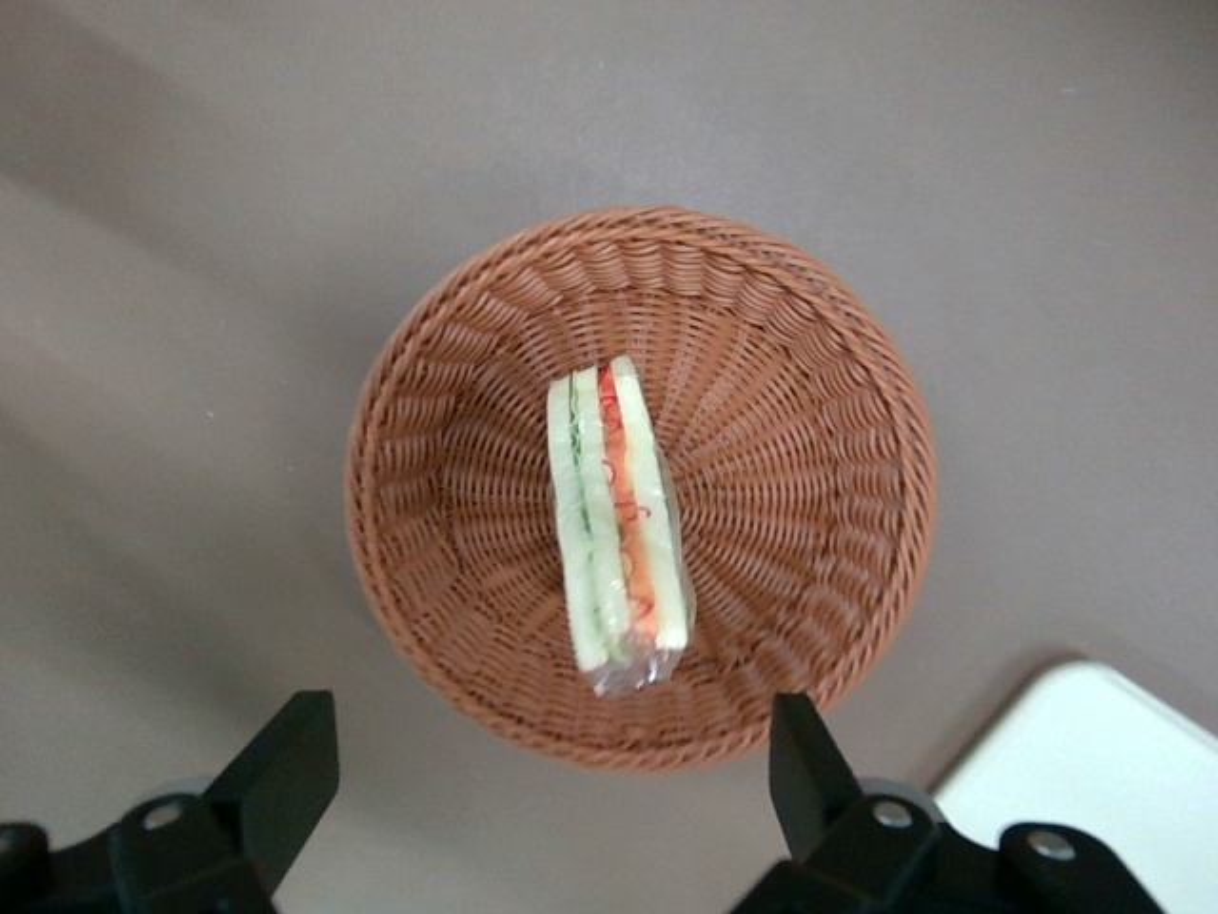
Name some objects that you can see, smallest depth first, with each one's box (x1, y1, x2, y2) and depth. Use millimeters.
wrapped sandwich: [548, 356, 695, 695]; 309 mm
brown wicker basket: [346, 208, 934, 769]; 396 mm
white rectangular object: [934, 661, 1218, 914]; 447 mm

